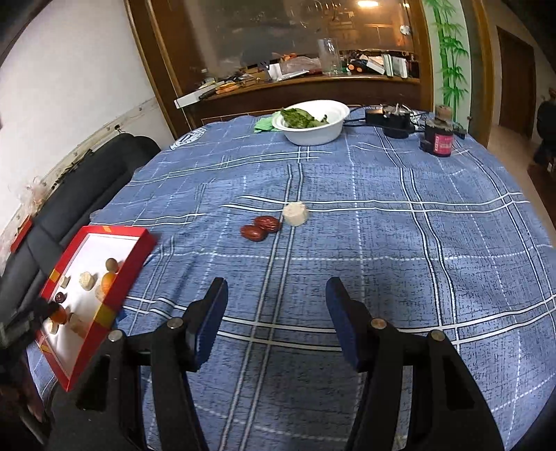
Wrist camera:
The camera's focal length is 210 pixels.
Input: Find the distance between the counter @ (382, 243) and the camera. [cm] Reply in plain English.
Output: It's roughly 19.2 cm from the lens.
Input: Can you tell how far pixel (113, 152) is from the camera (cm)? Reply in plain English.
Output: Estimated at 96.2 cm.
Input: 20 cm — is pixel (223, 240) closer than that to the camera? True or false?
Output: false
Input: Now find how far pixel (436, 136) is from the counter @ (382, 243). [cm] Reply in plain English.
Output: Roughly 24.6 cm in a straight line.
Input: camera to pixel (432, 294) distance pls
[cm] Reply in plain English.
Output: 14.0 cm, roughly.
Input: Which is nearer to the camera, would you say: pixel (436, 136) or pixel (251, 275)? Reply in plain English.
Output: Pixel (251, 275), I think.
Input: Compared with pixel (108, 253), is pixel (310, 405) closer to the camera? True or false?
Output: true
Input: Can you measure pixel (310, 405) to pixel (432, 294) (cm)? Reply in plain English.
Output: Around 13.2 cm.
